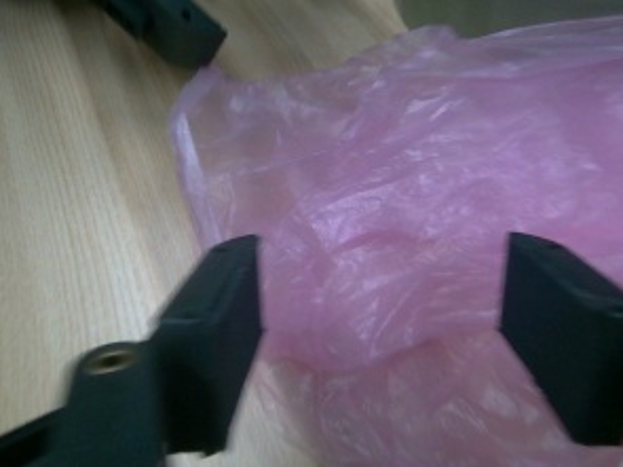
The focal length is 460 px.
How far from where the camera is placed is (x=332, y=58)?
18.9cm

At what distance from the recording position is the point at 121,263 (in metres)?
0.151

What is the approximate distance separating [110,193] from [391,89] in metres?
0.110

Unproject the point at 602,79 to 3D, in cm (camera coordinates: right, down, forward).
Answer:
(11.0, -5.8, 16.5)

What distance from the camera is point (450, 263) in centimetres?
12.5

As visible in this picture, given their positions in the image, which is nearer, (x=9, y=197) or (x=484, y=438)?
(x=484, y=438)

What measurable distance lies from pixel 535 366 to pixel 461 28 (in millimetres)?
160

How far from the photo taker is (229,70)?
0.638ft

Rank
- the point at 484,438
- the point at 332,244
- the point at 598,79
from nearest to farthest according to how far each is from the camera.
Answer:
the point at 484,438, the point at 332,244, the point at 598,79

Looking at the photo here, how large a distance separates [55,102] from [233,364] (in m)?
0.171

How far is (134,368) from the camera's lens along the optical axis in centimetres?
6.3

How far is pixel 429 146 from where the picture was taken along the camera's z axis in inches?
6.33

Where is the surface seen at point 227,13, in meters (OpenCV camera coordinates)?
(-0.039, -0.102, 0.216)

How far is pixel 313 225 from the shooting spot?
14.6 centimetres

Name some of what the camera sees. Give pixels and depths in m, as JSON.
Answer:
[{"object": "bag", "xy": [448, 193], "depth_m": 0.148}]

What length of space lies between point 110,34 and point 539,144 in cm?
19.3

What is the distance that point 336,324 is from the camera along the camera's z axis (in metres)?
0.126

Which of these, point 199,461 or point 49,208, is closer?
point 199,461
